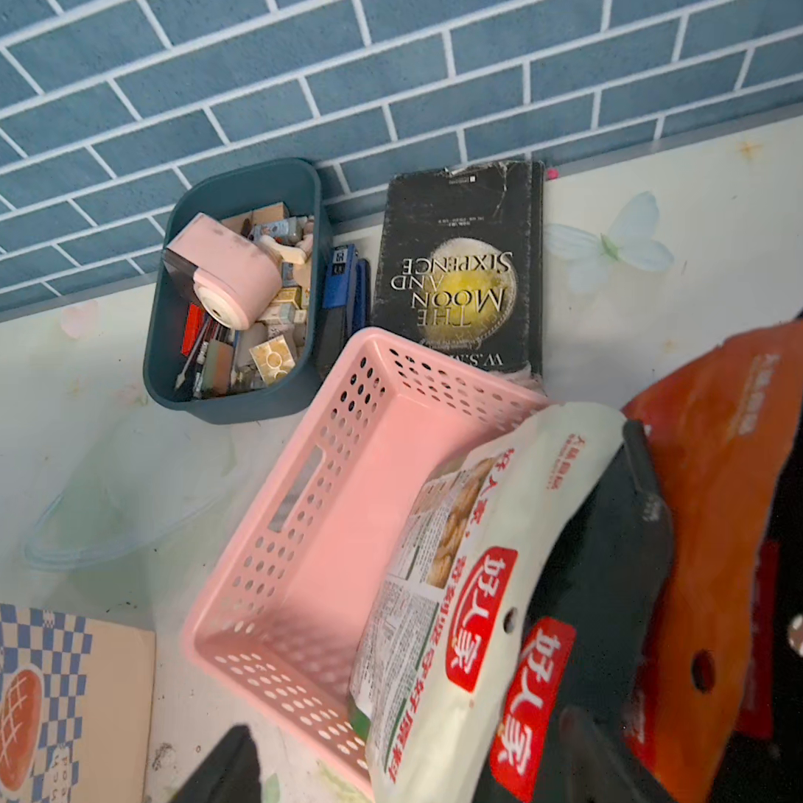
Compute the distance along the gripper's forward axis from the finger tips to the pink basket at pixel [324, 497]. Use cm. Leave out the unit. 29.5
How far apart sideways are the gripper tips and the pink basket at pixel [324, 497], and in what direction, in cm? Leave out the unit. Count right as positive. -6.8
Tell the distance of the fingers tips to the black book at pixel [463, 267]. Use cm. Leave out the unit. 42.6
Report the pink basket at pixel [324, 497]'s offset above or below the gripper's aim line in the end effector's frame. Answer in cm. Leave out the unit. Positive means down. 12.5
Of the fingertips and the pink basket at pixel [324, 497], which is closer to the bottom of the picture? the fingertips
